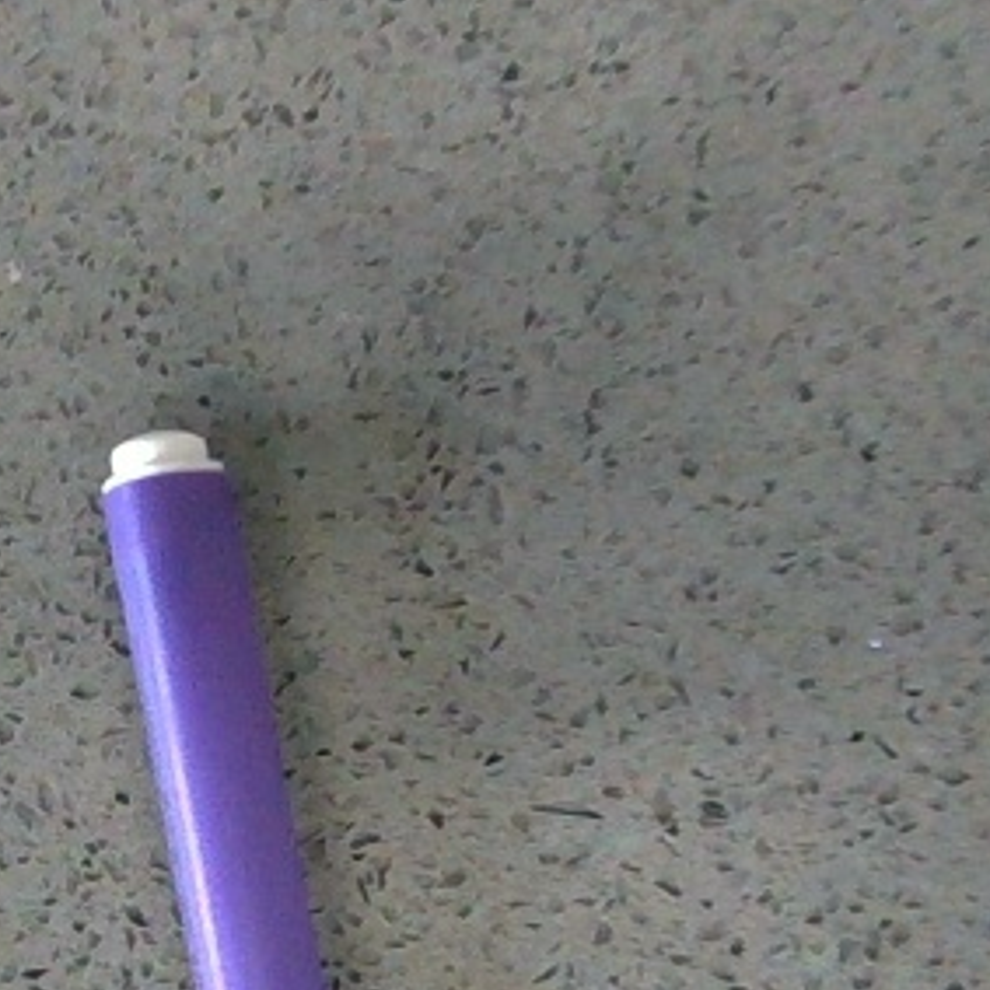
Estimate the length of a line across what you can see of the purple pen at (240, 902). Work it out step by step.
Physical span ≈ 1.5 cm
Edge pixels: (183, 913), (307, 890)
Apparent span = √((307 − 183)² + (913 − 890)²) = 126 px
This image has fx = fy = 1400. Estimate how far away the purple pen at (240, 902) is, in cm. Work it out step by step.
Distance from the camera = focal length × physical span / apparent span = 1400 × 1.5 / 126 = 16.7 cm
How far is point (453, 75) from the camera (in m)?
0.178
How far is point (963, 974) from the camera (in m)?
0.159
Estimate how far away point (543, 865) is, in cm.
16.6
